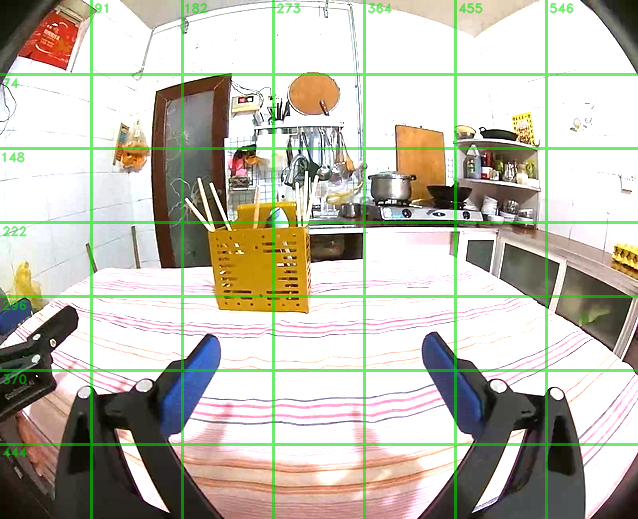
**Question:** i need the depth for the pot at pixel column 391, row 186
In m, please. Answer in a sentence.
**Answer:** The pot at pixel column 391, row 186 appears at a camera distance of 1.28 m.

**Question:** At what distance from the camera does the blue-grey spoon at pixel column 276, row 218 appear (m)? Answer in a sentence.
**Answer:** Relative to the camera, the blue-grey spoon at pixel column 276, row 218 sits at a depth of 0.40 m.

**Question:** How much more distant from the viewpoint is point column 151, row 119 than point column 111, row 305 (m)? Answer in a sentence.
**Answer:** From the viewpoint, point column 151, row 119 is farther than point column 111, row 305 by approximately 0.97 m.

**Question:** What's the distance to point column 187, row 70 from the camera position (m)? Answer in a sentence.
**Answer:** From the viewpoint of this photo, point column 187, row 70 is 1.24 m away.

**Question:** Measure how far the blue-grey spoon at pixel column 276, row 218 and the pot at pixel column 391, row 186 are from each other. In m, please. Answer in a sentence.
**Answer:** The pot at pixel column 391, row 186 lies at a distance from the blue-grey spoon at pixel column 276, row 218 of about 1.05 m.

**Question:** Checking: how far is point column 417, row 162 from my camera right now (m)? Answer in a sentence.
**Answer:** The camera's distance to point column 417, row 162 comes out to 1.61 m.

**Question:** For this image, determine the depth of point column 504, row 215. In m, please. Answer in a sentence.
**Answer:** Point column 504, row 215 lies at roughly 1.51 m from the camera.

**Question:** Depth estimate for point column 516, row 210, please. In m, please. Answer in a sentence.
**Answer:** The estimated depth of point column 516, row 210 from the camera is 1.44 m.

